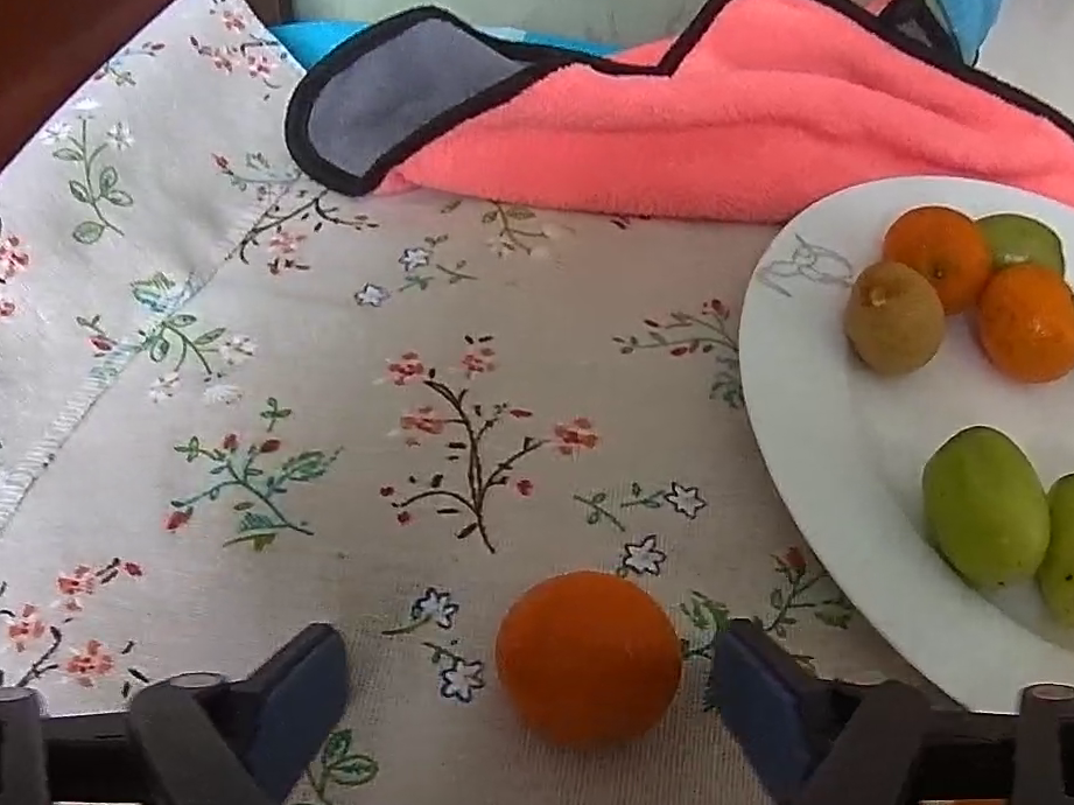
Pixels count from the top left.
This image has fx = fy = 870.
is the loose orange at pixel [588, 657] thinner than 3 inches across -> yes
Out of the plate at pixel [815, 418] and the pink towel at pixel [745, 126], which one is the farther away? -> pink towel
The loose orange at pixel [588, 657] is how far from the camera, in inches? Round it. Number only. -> 6
